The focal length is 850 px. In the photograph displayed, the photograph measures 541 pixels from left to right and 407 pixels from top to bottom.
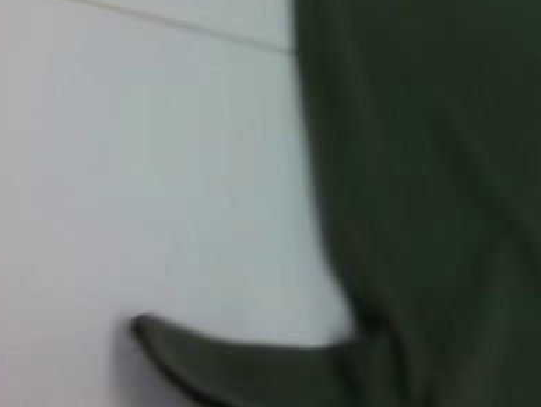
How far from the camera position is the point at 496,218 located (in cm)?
37.4

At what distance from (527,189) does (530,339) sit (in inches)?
3.04

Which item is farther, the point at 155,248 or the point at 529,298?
the point at 529,298

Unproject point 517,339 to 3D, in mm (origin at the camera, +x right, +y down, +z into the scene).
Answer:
(99, 54, 345)

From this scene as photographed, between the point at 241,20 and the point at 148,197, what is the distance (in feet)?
0.343

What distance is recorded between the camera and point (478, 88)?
16.28 inches

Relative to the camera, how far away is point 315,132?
355mm

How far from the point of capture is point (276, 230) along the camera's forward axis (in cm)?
32.3

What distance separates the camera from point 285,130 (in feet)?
1.146

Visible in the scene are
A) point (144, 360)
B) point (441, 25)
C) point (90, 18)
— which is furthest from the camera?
point (441, 25)

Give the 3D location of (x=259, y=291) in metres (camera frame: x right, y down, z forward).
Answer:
(-0.004, 0.032, 0.307)

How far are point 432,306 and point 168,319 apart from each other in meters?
0.108

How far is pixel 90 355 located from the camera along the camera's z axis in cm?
27.0

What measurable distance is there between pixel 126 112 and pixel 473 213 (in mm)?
155

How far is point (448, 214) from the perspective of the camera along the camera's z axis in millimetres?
363

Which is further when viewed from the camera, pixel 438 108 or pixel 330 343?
pixel 438 108

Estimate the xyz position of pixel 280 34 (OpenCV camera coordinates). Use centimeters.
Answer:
(0.4, -7.5, 37.5)

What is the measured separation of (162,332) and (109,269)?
0.028m

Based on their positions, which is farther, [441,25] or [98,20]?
[441,25]

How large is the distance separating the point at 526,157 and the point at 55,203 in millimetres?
227

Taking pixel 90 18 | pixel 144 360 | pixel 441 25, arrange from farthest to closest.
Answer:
pixel 441 25 > pixel 90 18 > pixel 144 360

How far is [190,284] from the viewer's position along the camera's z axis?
0.297 metres

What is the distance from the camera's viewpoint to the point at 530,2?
0.469 meters
